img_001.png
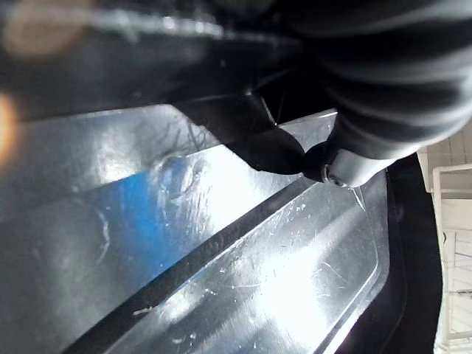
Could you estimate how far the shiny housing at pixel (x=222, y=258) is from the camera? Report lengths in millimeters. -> 87
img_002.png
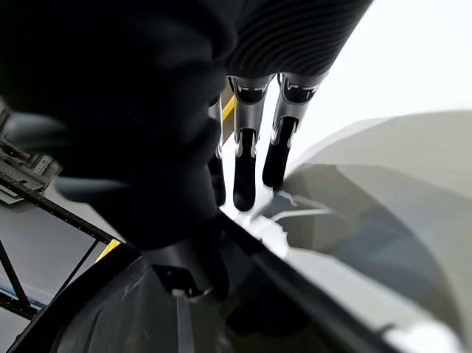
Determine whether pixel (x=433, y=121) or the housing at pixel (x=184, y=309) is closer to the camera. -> housing at pixel (x=184, y=309)
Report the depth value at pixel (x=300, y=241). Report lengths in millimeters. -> 116
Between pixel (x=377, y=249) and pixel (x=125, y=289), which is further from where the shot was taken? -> pixel (x=377, y=249)
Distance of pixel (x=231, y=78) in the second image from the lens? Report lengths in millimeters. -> 103
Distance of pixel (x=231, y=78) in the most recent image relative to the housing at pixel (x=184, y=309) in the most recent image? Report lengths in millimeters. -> 96
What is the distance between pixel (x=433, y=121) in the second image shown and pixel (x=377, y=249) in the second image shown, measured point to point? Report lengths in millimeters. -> 61
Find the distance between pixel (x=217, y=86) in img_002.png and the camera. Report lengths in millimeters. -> 57
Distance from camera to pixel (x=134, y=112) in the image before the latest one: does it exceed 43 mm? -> Yes.
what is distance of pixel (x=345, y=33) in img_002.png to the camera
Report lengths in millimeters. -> 63
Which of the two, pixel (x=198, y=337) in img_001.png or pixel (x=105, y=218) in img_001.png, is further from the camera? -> pixel (x=198, y=337) in img_001.png
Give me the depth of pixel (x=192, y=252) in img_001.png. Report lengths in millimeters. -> 77
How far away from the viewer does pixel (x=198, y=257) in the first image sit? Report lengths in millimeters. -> 79
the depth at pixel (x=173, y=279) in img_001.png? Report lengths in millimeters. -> 73
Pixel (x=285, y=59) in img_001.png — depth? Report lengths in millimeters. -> 77
